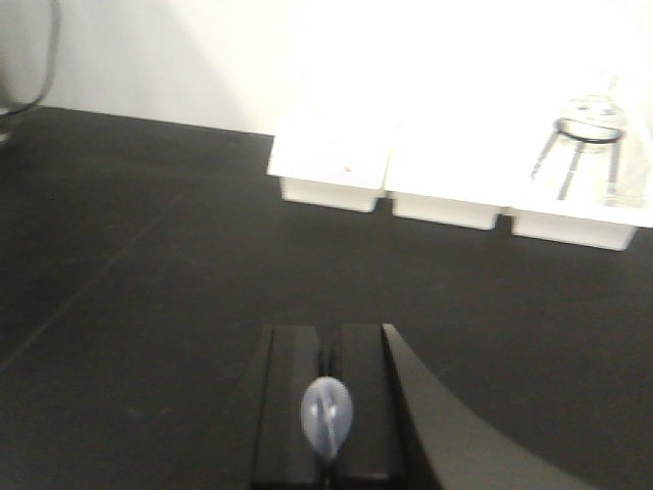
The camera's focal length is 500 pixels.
How far away from the viewer does the point at (374, 466) sit? Roughly is fine.
Around 73 millimeters.

I'd like the distance from the camera to the point at (200, 121). Roughly is fine.
Around 935 millimeters.

Which one is deeper in the image, the point at (234, 369) or the point at (273, 212)?
The point at (273, 212).

Need depth of the point at (50, 164) from the camera. Roughly is fine.
Around 806 millimeters.

From where the camera stands, is the point at (256, 319) or the point at (414, 371) closer?
The point at (414, 371).

Judging from the image, how far is the point at (374, 466) from the point at (234, 369)? Roughly is fine.
Around 424 millimeters.

